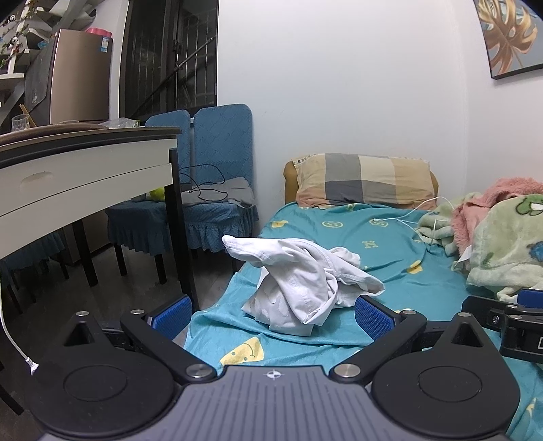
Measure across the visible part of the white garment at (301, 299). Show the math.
Real size ≈ 15.9 cm
Edge pixels: (300, 335), (304, 239)
Size in pixels = √((304 − 300)² + (335 − 239)²) = 96 px
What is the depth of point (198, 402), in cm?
4.8
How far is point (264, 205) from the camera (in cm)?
152.0
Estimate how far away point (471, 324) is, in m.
0.074
